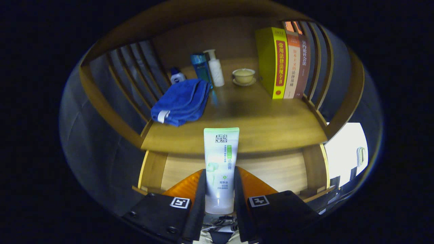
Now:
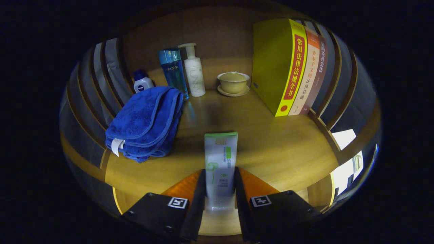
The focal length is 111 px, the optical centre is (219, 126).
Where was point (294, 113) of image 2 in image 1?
[289, 97]
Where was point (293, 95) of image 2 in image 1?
[283, 83]
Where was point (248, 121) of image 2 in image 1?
[253, 102]
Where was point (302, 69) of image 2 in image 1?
[286, 64]
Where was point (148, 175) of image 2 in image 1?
[182, 135]
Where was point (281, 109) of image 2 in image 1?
[276, 93]
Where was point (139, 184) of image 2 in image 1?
[173, 142]
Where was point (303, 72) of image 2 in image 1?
[287, 66]
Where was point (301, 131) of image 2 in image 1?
[293, 109]
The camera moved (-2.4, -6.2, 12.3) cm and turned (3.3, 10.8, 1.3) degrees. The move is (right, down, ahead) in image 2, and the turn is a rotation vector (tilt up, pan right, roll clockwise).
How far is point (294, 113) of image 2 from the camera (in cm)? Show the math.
Match in image 1: (289, 97)
Lens distortion: too large to triangulate
Estimated depth ≈ 25.2 cm
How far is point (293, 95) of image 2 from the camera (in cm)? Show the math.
Match in image 1: (283, 83)
Lens distortion: too large to triangulate
Estimated depth ≈ 20.5 cm
